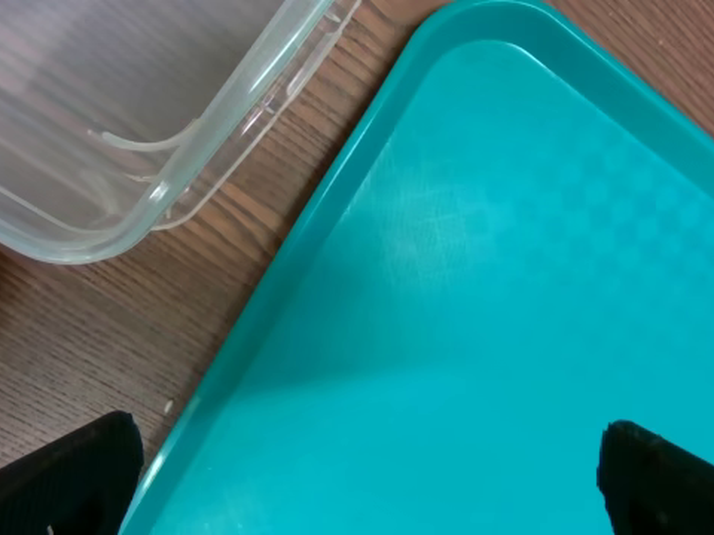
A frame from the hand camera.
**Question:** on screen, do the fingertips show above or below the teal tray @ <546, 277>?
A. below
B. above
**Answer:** A.

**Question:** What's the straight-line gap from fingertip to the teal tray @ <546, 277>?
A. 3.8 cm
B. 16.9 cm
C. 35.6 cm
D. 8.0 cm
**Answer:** B.

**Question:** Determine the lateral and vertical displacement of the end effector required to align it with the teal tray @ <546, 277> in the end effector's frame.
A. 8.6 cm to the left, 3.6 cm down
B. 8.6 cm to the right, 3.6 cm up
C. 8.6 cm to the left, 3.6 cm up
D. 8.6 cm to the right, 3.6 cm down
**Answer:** D.

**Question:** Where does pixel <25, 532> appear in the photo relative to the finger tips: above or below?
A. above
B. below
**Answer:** B.

